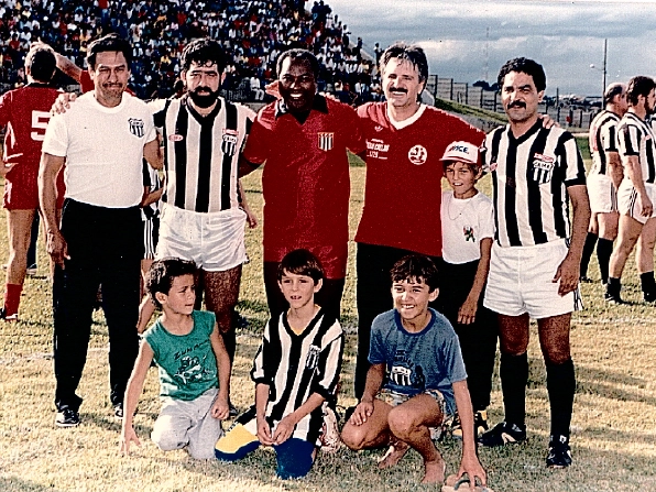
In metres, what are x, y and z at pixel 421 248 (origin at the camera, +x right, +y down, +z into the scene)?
(0.43, 0.01, 4.01)

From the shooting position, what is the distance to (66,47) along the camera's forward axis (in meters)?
19.9

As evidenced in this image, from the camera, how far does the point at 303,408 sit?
3734mm

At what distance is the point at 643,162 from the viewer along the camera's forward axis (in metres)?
6.96

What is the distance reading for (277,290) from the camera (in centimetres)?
418

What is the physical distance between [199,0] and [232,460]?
856 inches

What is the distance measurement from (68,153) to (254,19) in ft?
68.9

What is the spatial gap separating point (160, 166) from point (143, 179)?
0.52 ft

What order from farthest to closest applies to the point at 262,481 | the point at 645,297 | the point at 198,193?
the point at 645,297 > the point at 198,193 > the point at 262,481

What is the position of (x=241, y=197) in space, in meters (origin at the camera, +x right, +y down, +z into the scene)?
(-0.46, -0.26, 4.58)

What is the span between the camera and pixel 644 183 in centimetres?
700

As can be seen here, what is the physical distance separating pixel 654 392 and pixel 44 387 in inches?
131

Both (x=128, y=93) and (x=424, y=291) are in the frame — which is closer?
(x=424, y=291)

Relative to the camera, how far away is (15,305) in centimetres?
606

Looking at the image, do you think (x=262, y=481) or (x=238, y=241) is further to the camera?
(x=238, y=241)

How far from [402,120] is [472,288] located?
2.75ft

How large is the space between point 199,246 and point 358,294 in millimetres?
807

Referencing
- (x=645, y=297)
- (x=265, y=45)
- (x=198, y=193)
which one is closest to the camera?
(x=198, y=193)

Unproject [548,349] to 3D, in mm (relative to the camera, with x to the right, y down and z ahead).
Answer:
(962, 451, 3781)

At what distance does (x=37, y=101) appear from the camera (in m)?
5.69

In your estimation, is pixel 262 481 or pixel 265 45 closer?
pixel 262 481

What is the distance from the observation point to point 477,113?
28357 mm

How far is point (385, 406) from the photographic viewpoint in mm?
3701
